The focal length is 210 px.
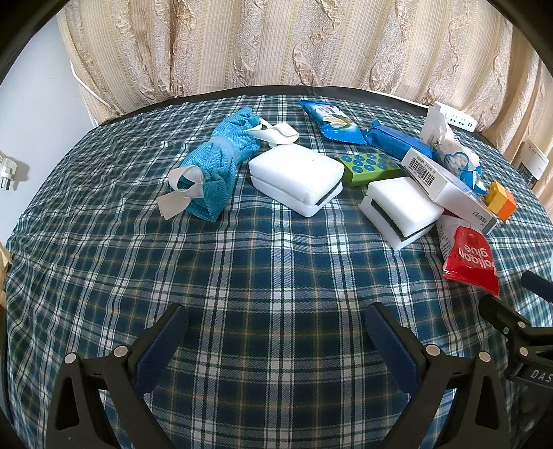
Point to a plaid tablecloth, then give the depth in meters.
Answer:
[262,276], 0.123 meters

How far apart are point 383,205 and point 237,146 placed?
0.120 metres

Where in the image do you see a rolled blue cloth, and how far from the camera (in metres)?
[216, 172], 0.139 metres

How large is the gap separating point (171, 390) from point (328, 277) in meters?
0.113

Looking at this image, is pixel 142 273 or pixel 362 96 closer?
pixel 142 273

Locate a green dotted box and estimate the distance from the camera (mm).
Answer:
[370,167], 174 mm

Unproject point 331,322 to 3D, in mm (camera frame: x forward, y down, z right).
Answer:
(105, 53, 30)

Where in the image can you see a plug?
(8,172)

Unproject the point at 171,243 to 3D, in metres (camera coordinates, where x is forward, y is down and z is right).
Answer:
(0.139, 0.013, -0.074)

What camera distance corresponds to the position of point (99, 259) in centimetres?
13.1

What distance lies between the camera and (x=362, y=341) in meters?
0.097

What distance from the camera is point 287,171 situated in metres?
0.145

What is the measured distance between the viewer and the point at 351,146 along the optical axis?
226mm

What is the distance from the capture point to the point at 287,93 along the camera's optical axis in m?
0.362

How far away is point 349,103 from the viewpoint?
0.339 m

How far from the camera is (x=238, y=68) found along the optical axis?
0.351 m

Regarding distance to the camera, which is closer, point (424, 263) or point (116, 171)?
point (424, 263)

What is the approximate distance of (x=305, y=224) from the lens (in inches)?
5.85

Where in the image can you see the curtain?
[276, 44]

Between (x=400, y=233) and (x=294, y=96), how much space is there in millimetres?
336

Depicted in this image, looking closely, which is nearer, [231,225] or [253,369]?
[253,369]

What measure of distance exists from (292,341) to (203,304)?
0.054 metres
